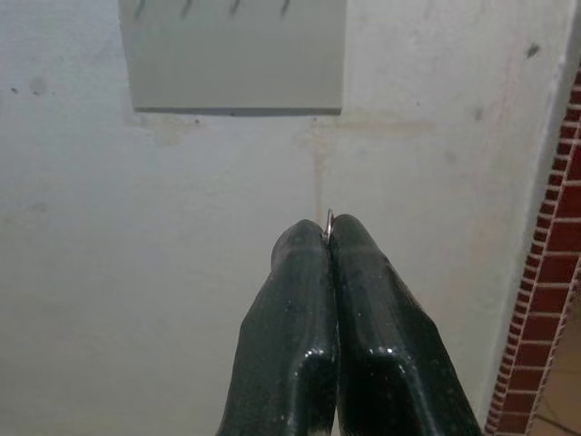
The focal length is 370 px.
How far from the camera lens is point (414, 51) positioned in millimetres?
438

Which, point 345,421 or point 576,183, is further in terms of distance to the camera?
point 576,183

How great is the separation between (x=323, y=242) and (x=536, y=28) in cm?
48.4

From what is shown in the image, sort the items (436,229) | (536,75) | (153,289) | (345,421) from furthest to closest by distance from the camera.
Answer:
1. (153,289)
2. (436,229)
3. (536,75)
4. (345,421)

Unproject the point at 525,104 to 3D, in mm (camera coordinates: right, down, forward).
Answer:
(285, -134, 445)

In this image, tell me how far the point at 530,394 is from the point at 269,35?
646 millimetres

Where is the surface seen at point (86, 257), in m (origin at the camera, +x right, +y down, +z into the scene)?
(-0.339, 0.073, 0.607)

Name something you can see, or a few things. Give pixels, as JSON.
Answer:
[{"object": "thin metal key ring", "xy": [329, 219]}]

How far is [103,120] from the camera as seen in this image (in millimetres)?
516

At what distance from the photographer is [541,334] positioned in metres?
0.528

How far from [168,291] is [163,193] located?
0.173 metres

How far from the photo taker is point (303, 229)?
8.6cm

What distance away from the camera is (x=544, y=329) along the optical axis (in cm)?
52.4

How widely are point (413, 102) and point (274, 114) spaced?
0.177m

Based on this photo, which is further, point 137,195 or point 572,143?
point 137,195

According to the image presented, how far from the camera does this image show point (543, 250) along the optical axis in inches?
19.36

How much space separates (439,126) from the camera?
46.6 cm

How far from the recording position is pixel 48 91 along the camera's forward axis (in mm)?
512
